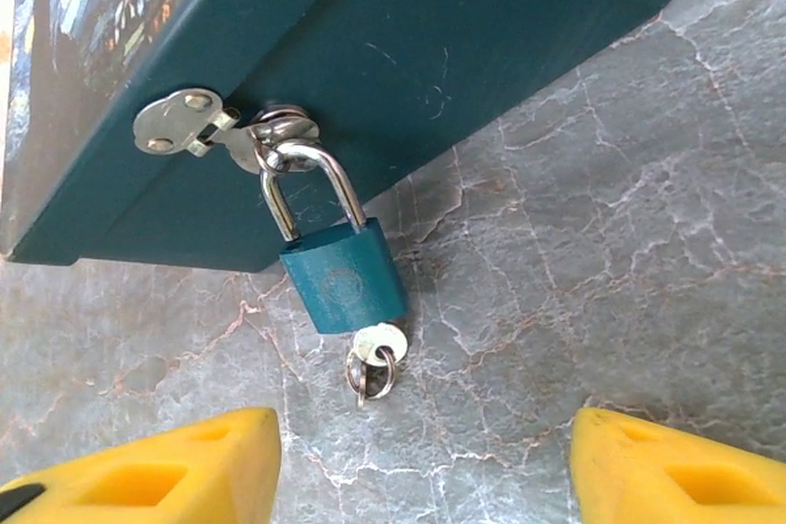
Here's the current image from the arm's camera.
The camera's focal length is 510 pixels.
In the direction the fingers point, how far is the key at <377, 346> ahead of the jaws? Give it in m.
about 0.046 m
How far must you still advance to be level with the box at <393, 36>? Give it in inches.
about 1.3 in
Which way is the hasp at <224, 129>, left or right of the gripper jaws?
left
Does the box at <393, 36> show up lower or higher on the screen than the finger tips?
higher
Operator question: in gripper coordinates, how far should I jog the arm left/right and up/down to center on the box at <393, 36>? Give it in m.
left 0.006 m; up 0.065 m
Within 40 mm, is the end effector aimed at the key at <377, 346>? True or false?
true
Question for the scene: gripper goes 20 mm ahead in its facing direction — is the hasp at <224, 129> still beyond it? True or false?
true
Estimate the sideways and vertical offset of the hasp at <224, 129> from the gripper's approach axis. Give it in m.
left 0.041 m; up 0.048 m
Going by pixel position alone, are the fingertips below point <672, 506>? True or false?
false
